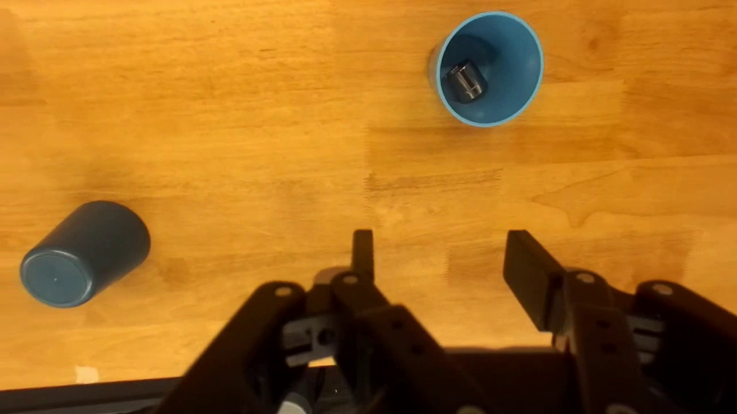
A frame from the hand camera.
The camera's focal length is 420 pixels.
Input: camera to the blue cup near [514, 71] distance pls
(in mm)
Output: ~326 millimetres
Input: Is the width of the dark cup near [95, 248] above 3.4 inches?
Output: no
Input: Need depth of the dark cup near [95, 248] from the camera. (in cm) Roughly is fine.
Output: ~34 centimetres
